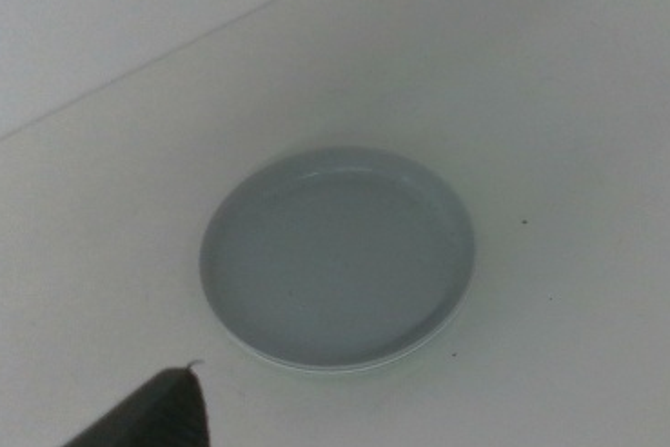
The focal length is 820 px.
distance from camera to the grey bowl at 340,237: 60.4 cm.
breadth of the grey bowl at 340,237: 19.1 cm.
